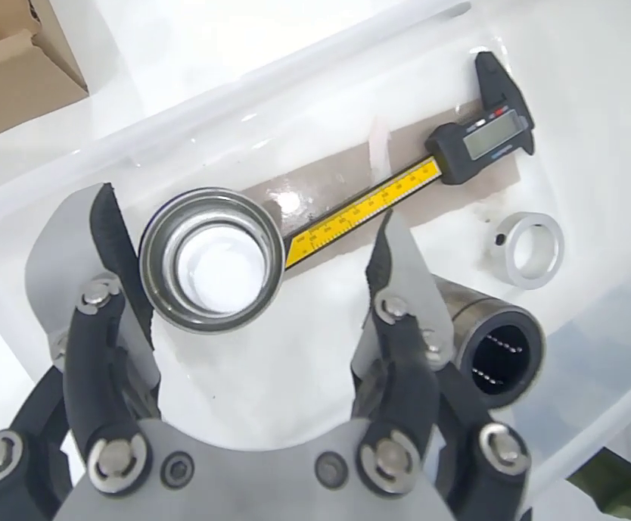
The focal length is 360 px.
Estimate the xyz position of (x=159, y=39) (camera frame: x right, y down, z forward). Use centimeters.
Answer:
(-8.2, -11.7, 17.1)

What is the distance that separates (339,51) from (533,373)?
19.7 centimetres

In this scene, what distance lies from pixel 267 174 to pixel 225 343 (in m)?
0.100

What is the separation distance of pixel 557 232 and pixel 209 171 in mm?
228

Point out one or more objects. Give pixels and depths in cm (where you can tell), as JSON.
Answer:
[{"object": "upright metal can", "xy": [211, 260]}, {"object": "silver ring", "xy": [534, 249]}, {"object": "black digital caliper", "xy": [414, 176], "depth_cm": 22.2}, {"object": "dark cylindrical bearing", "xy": [493, 352], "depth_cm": 20.0}]

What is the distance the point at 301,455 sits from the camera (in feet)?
0.217

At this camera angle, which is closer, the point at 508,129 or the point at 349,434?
the point at 349,434

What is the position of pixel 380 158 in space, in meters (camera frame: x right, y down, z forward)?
(0.040, -0.062, 0.222)

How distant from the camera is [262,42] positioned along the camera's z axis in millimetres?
188

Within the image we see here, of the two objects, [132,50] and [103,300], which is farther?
[132,50]

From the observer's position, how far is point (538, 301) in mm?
281

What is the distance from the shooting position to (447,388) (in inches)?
3.58

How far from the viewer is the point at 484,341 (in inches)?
7.95

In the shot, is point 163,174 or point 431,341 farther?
point 163,174

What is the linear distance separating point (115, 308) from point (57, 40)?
0.435 ft

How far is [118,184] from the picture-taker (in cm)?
17.7

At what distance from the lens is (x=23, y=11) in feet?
0.475

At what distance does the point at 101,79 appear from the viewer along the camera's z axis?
16.6cm
